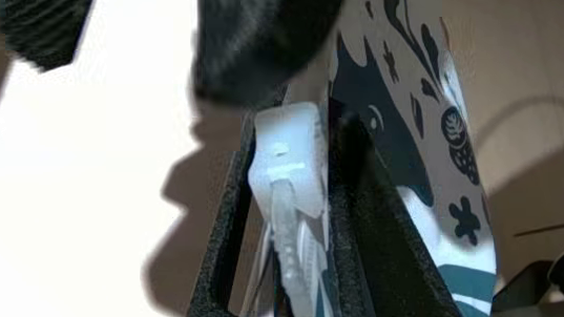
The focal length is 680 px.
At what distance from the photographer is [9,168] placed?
0.806ft

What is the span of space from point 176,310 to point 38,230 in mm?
57

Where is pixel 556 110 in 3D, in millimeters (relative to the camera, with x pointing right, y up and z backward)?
(443, 79, -1130)

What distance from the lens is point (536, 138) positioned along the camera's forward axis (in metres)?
1.106

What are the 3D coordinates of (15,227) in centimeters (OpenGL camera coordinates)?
(-9.4, -2.4, -23.3)

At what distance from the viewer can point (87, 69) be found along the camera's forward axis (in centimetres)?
27.1

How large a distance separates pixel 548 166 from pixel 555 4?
322 mm

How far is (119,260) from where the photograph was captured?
0.753 feet

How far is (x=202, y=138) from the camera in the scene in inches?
10.10

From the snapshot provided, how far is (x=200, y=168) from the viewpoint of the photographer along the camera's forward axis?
0.821 feet

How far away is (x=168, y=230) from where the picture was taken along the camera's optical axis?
237 millimetres

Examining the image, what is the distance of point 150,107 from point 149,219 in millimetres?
48

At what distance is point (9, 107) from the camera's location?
0.850ft

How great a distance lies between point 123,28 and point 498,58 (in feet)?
3.256

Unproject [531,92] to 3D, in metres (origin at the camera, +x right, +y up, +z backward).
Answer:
(0.409, 0.110, -1.143)

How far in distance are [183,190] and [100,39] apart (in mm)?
81

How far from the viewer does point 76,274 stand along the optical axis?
0.226m
